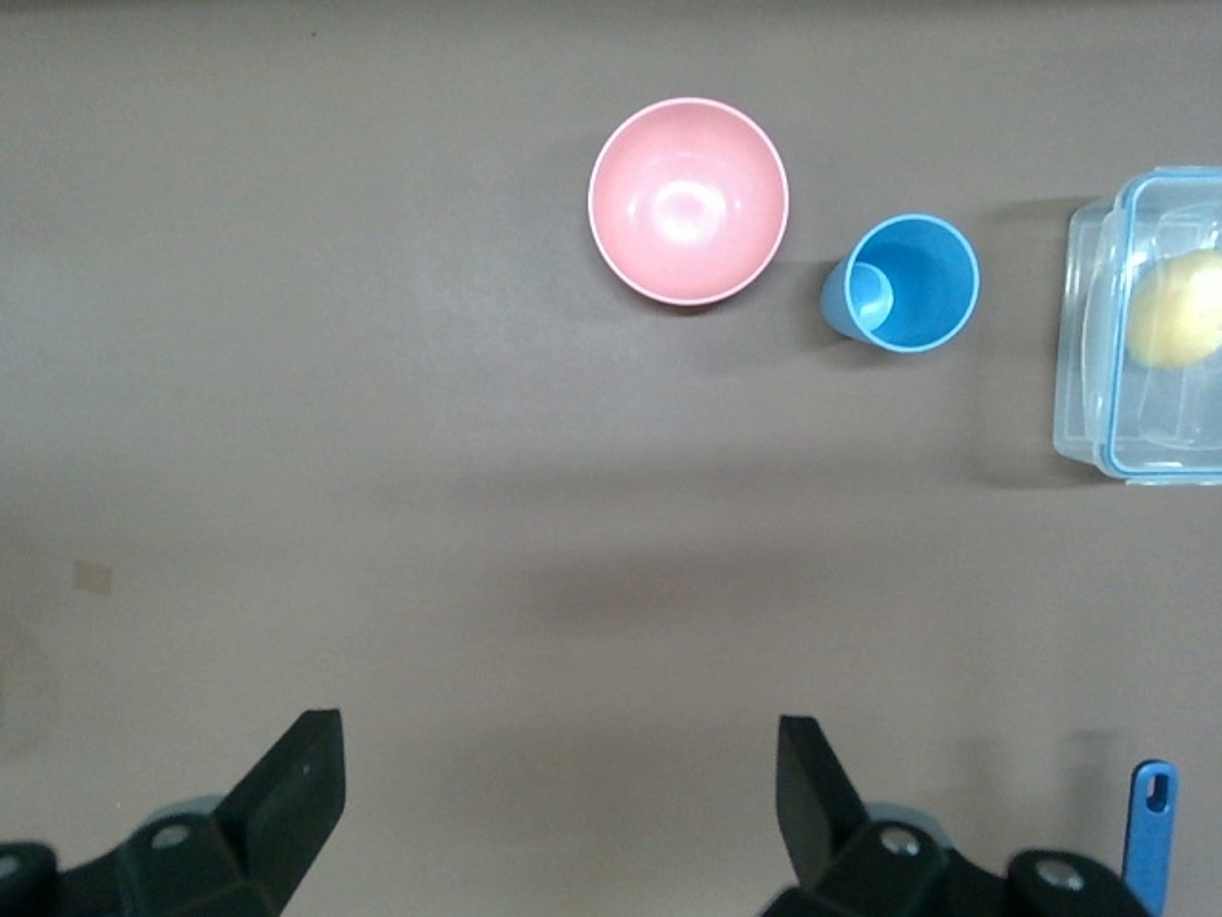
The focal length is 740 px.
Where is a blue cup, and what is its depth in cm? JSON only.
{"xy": [902, 295], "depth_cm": 53.6}
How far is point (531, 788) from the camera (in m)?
0.604
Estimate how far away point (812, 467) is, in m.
0.572
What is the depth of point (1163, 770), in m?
0.502
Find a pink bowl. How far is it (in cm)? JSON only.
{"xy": [690, 190], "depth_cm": 53.2}
